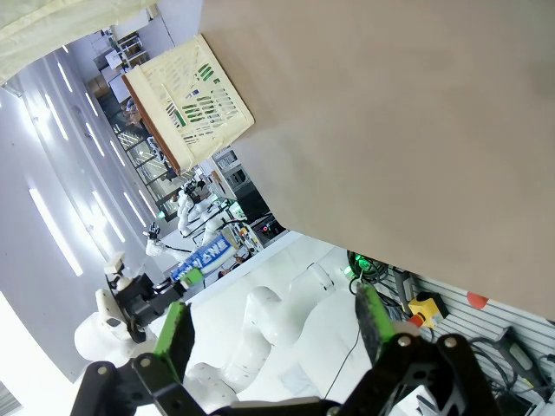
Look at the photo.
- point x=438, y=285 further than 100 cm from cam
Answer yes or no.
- no
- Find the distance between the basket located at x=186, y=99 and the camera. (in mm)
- It's about 627 mm away.
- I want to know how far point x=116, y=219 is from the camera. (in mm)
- The depth is 5856 mm.
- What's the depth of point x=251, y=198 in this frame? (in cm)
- About 322.4 cm from the camera.
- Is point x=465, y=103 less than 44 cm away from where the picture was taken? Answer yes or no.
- yes
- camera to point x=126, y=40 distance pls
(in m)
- Its depth is about 4.993 m.
